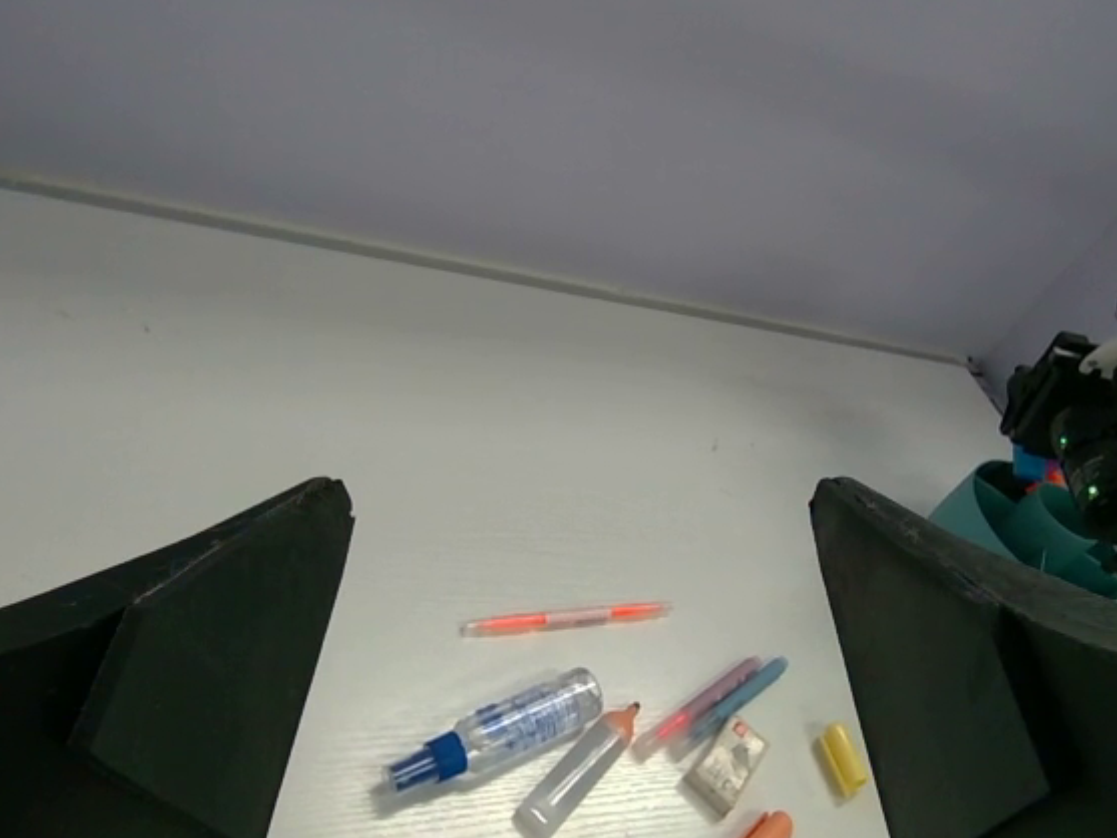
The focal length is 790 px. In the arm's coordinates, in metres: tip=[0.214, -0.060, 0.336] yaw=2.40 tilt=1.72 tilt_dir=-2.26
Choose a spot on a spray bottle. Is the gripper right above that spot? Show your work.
Spray bottle: at (494, 728)
Going straight down, the gripper lands: below the picture
Error right in the picture ~ 0.058 m
Error up in the picture ~ 0.102 m
Picture right, in the arm's axes = (cos(yaw), sin(yaw)) = (cos(2.40), sin(2.40)) = (-0.737, 0.675)
Picture up, in the arm's axes = (-sin(yaw), cos(yaw)) = (-0.675, -0.737)
Move = error right * picture right + error up * picture up = 0.058 * (-0.737, 0.675) + 0.102 * (-0.675, -0.737) = (-0.112, -0.036) m
New position = tip + move = (0.214, -0.060) + (-0.112, -0.036) = (0.102, -0.096) m
Length of the move = sqrt((-0.112)**2 + (-0.036)**2) = 0.118 m
Lined up (within 0.02 m)? 0.118 >= 0.02, so no
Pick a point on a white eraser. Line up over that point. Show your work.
White eraser: at (724, 766)
Going straight down, the gripper lands: below the picture
Error right in the picture ~ 0.204 m
Error up in the picture ~ 0.107 m
Picture right, in the arm's axes = (cos(yaw), sin(yaw)) = (cos(2.40), sin(2.40)) = (-0.737, 0.675)
Picture up, in the arm's axes = (-sin(yaw), cos(yaw)) = (-0.675, -0.737)
Move = error right * picture right + error up * picture up = 0.204 * (-0.737, 0.675) + 0.107 * (-0.675, -0.737) = (-0.223, 0.059) m
New position = tip + move = (0.214, -0.060) + (-0.223, 0.059) = (-0.009, -0.001) m
Length of the move = sqrt((-0.223)**2 + 0.059**2) = 0.231 m
Lined up to begin with (within 0.02 m)? 0.231 >= 0.02, so no
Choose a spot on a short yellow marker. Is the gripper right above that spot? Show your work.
Short yellow marker: at (839, 758)
Going straight down, the gripper lands: below the picture
Error right in the picture ~ 0.291 m
Error up in the picture ~ 0.125 m
Picture right, in the arm's axes = (cos(yaw), sin(yaw)) = (cos(2.40), sin(2.40)) = (-0.737, 0.675)
Picture up, in the arm's axes = (-sin(yaw), cos(yaw)) = (-0.675, -0.737)
Move = error right * picture right + error up * picture up = 0.291 * (-0.737, 0.675) + 0.125 * (-0.675, -0.737) = (-0.299, 0.104) m
New position = tip + move = (0.214, -0.060) + (-0.299, 0.104) = (-0.085, 0.044) m
Length of the move = sqrt((-0.299)**2 + 0.104**2) = 0.317 m
Lined up (within 0.02 m)? 0.317 >= 0.02, so no
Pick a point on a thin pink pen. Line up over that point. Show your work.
Thin pink pen: at (566, 616)
Going straight down, the gripper lands: below the picture
Error right in the picture ~ 0.103 m
Error up in the picture ~ 0.196 m
Picture right, in the arm's axes = (cos(yaw), sin(yaw)) = (cos(2.40), sin(2.40)) = (-0.737, 0.675)
Picture up, in the arm's axes = (-sin(yaw), cos(yaw)) = (-0.675, -0.737)
Move = error right * picture right + error up * picture up = 0.103 * (-0.737, 0.675) + 0.196 * (-0.675, -0.737) = (-0.208, -0.075) m
New position = tip + move = (0.214, -0.060) + (-0.208, -0.075) = (0.006, -0.135) m
Length of the move = sqrt((-0.208)**2 + (-0.075)**2) = 0.221 m
Lined up to begin with (within 0.02 m)? 0.221 >= 0.02, so no
